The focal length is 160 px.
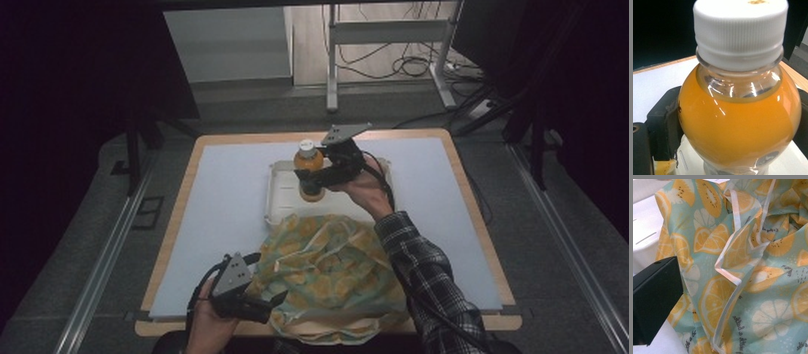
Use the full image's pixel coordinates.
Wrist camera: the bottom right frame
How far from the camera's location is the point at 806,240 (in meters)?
0.15

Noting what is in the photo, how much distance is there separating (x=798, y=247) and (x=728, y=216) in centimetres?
8.9

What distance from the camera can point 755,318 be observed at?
0.449 feet

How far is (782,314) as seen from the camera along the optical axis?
136 millimetres

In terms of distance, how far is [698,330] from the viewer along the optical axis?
0.13 metres

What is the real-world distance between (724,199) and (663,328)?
168 mm

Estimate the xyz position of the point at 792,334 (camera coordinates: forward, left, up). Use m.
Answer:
(0.133, -0.064, -0.061)

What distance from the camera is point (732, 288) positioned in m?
0.15

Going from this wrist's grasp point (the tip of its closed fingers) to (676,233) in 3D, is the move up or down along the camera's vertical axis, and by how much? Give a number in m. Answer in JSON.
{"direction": "up", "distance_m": 0.029}

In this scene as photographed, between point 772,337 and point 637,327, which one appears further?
point 772,337

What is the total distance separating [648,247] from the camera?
19.7 centimetres

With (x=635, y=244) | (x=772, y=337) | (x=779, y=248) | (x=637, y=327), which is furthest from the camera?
(x=635, y=244)

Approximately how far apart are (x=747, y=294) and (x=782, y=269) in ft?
0.14

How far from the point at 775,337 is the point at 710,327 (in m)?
0.06

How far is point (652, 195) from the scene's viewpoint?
365 mm

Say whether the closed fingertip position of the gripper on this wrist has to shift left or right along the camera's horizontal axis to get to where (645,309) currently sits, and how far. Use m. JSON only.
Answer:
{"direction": "left", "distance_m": 0.058}

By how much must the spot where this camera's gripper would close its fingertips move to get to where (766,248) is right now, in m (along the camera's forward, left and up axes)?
(0.069, -0.026, 0.023)

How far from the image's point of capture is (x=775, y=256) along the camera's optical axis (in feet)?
0.56

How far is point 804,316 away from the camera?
0.444ft

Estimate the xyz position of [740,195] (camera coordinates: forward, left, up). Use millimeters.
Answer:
(207, -27, 94)

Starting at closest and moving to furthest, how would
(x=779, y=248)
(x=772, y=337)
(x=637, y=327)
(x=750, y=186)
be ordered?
(x=637, y=327) < (x=772, y=337) < (x=779, y=248) < (x=750, y=186)

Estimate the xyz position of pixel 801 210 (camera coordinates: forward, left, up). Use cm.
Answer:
(22.5, -12.4, 8.6)

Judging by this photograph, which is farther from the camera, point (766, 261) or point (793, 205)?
point (793, 205)

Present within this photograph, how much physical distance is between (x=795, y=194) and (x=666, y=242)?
20.2 cm

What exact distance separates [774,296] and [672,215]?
0.11 metres

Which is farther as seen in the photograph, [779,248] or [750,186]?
[750,186]

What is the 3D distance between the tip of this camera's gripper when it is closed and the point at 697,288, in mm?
51
